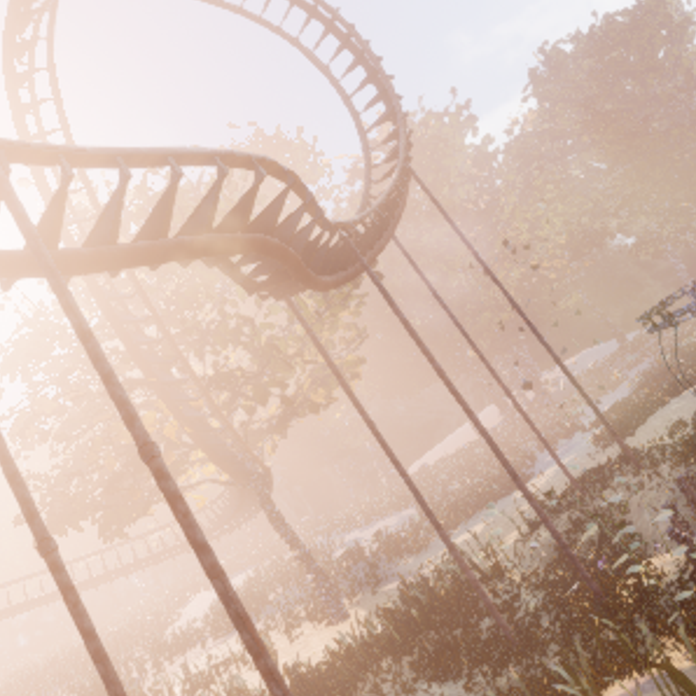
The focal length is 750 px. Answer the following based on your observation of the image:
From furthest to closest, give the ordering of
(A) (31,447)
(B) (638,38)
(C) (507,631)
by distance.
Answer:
(B) (638,38)
(A) (31,447)
(C) (507,631)

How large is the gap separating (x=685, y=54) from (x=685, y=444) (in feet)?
199

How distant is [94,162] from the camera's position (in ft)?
30.4

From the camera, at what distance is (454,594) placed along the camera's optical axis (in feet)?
62.8

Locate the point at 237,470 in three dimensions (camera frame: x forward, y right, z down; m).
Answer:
(30.85, -4.59, 4.74)

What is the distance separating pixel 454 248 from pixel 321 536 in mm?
29593

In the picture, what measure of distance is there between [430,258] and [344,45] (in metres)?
45.3

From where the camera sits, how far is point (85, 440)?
30371 millimetres

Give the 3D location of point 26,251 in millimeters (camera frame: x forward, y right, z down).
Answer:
(8892, -3961, -1228)

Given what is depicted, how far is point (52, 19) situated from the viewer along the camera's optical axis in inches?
778

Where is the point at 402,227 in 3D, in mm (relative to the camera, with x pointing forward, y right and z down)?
(78998, 5624, -13258)

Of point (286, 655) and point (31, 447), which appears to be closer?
point (286, 655)

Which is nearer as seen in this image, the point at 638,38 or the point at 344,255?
the point at 344,255

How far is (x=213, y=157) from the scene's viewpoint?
10.9 metres

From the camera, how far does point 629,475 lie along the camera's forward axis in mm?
22625

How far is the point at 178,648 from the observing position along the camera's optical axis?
1418 inches

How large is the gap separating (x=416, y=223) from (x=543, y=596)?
61890 millimetres

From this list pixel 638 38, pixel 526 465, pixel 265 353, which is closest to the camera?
pixel 265 353

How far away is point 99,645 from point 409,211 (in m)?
70.6

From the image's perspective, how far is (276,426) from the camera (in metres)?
33.0

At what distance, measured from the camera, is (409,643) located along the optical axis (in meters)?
17.6

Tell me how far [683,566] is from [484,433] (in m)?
4.42

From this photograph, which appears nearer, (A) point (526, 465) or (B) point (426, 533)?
(B) point (426, 533)
